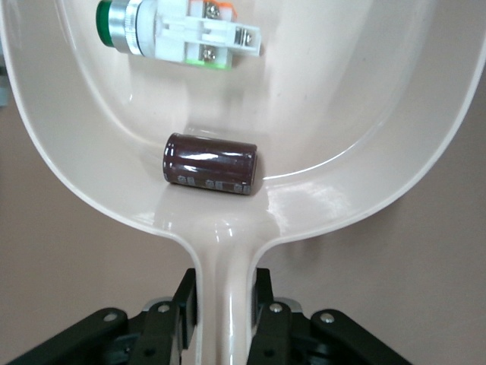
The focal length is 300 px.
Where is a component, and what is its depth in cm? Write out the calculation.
Location: (191, 32)
Edge pixels: (96, 16), (260, 41)
Size in the image = √((260 − 96)² + (41 − 16)²) = 166 px
Actual size ≈ 8.9 cm
Distance from the camera = focal length × actual size / size in the image = 300 × 8.9 / 166 = 16.1 cm
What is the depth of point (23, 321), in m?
0.38
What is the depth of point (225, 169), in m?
0.17
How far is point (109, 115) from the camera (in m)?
0.18
